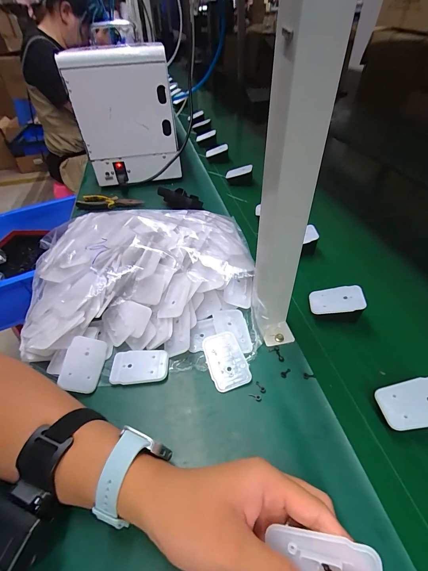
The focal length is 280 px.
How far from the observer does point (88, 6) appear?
1.020m

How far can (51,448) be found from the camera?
230 mm

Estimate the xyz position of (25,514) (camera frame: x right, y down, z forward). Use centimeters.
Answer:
(-14.0, 17.1, 21.0)

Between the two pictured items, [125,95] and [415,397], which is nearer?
[415,397]

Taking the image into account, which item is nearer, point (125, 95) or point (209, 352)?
point (209, 352)

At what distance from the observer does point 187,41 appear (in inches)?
65.95

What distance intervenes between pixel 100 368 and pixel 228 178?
1.866ft

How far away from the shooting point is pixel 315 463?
274mm

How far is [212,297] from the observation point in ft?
1.340

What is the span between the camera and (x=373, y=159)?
1.170 metres

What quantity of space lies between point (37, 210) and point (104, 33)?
2.237ft

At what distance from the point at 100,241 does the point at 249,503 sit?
36.0cm

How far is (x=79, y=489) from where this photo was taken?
22.3 cm

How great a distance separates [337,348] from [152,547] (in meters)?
0.286

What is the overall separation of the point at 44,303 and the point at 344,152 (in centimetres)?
128.8

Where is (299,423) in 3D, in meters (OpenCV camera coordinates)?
(0.091, 0.147, 0.299)

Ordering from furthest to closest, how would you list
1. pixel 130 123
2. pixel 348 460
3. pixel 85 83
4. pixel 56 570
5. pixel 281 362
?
pixel 130 123 → pixel 85 83 → pixel 281 362 → pixel 348 460 → pixel 56 570

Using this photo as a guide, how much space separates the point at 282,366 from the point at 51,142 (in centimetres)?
145.6

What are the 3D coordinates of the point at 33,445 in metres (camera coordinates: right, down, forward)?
(-0.148, 0.131, 0.231)

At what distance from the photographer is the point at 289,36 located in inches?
7.51

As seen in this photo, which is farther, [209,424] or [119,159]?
[119,159]

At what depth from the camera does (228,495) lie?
0.620 ft

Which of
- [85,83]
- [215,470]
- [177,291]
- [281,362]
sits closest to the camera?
[215,470]
